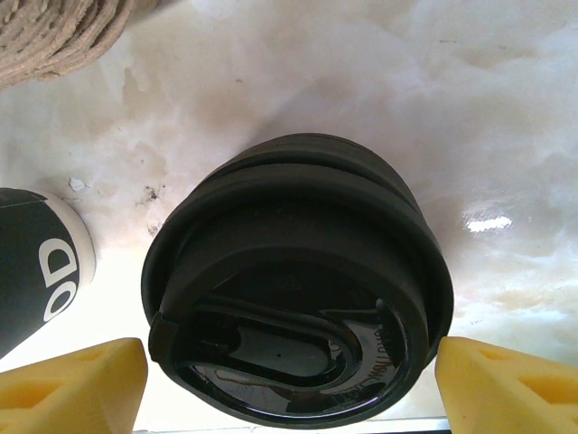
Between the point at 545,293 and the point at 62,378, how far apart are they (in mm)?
151

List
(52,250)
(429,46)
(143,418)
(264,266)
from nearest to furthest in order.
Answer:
1. (264,266)
2. (429,46)
3. (52,250)
4. (143,418)

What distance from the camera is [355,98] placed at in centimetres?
12.6

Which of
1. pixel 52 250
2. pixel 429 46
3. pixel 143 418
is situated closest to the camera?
pixel 429 46

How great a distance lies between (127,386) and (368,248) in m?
0.066

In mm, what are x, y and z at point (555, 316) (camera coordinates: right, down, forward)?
(99, 36, 130)

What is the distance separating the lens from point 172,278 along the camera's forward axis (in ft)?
0.293

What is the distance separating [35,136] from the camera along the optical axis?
16.4 cm

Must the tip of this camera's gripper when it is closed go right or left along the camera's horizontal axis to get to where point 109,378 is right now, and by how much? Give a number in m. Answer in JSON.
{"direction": "left", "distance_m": 0.040}

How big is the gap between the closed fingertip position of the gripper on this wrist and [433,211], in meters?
0.075

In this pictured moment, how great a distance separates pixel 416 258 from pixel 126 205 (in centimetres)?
13.0

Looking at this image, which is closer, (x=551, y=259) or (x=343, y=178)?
(x=343, y=178)

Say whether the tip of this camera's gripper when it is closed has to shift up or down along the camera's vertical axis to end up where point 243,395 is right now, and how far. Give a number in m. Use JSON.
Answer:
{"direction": "down", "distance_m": 0.018}

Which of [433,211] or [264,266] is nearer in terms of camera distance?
[264,266]

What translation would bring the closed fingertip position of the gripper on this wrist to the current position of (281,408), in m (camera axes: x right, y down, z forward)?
(-0.003, 0.022, 0.016)

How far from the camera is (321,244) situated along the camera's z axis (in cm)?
7.7

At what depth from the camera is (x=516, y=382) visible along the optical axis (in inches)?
2.63

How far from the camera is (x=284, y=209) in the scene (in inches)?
3.33

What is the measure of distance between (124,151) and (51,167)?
0.141ft

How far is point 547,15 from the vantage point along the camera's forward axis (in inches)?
4.16

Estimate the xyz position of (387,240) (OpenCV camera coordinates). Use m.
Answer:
(0.024, 0.005, 0.086)

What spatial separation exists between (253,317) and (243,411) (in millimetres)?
42

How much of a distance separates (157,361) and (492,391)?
0.266ft

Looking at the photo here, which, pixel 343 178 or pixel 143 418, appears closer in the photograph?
pixel 343 178

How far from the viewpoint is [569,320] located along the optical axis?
130 mm

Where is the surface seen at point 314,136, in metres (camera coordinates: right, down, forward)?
(0.009, -0.029, 0.124)

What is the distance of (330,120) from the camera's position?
13.0 cm
